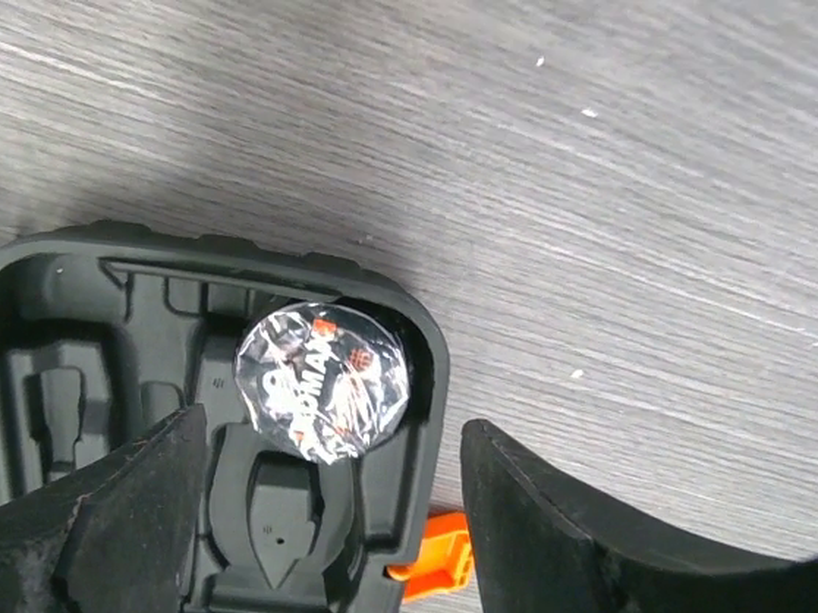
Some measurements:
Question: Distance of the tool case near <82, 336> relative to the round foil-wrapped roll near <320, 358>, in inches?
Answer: 3.0 inches

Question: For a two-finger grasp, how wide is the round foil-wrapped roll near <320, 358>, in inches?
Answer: 2.1 inches

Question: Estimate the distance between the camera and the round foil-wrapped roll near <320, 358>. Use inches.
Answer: 7.5 inches

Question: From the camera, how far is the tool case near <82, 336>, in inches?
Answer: 7.9 inches

